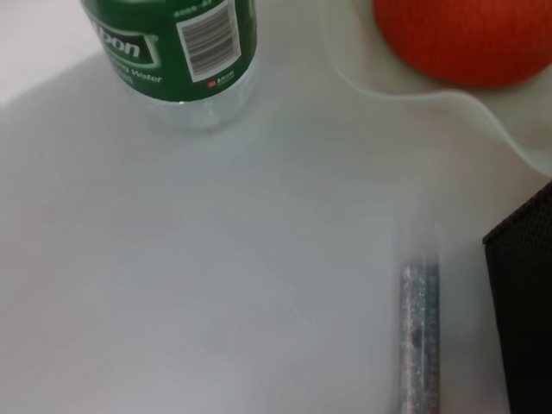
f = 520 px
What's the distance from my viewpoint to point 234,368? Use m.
0.191 meters

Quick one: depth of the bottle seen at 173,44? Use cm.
16.6 centimeters

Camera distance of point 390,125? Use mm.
226 millimeters

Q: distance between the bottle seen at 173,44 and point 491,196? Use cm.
13.8 centimeters

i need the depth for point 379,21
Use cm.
22.5 centimeters

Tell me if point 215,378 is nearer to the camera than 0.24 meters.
yes

